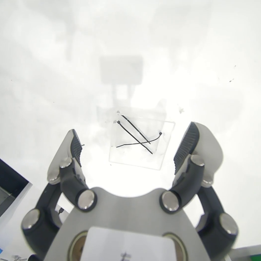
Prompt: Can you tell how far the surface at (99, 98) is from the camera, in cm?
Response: 19 cm.

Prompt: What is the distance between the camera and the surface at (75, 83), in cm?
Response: 18 cm.

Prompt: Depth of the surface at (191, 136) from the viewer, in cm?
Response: 9 cm.

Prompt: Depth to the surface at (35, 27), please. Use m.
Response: 0.15 m.

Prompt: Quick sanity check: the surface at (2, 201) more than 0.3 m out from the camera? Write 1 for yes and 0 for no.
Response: 1

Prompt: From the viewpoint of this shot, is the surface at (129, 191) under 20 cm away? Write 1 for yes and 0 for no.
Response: 0

